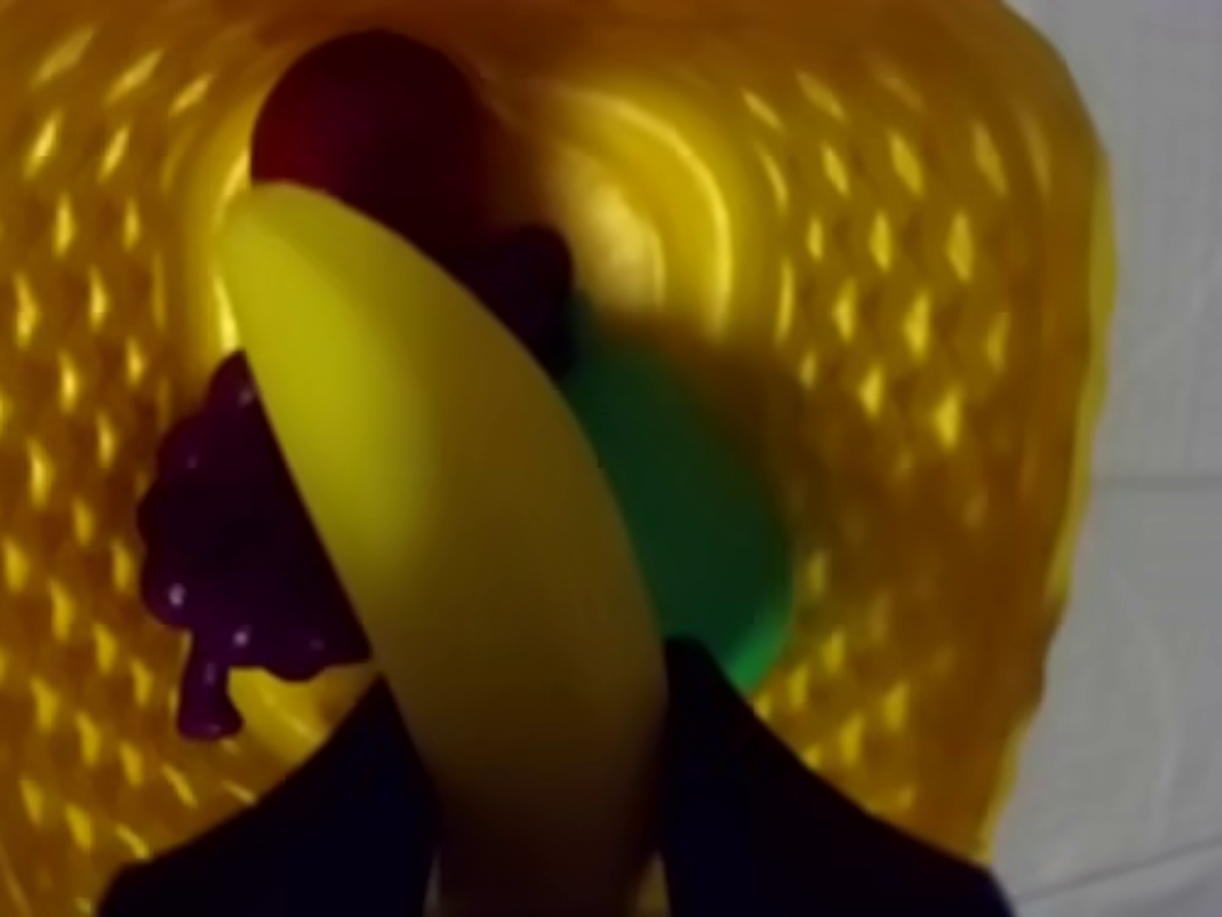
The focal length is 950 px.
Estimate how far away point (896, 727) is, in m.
0.179
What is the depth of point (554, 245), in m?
0.194
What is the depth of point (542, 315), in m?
0.190
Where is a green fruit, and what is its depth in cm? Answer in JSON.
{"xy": [679, 513], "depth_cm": 18.4}
